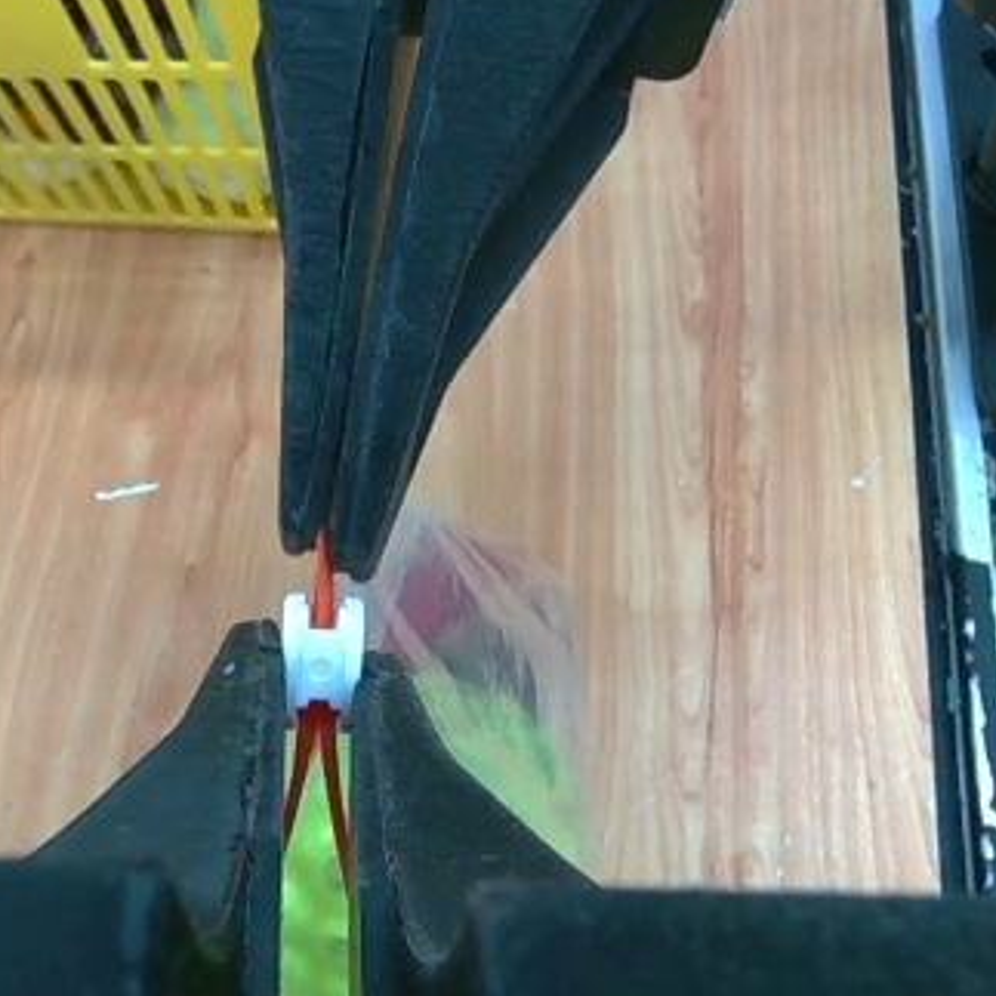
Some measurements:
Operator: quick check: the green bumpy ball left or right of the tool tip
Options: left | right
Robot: right
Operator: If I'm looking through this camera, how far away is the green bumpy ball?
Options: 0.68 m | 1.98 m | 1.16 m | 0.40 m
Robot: 0.40 m
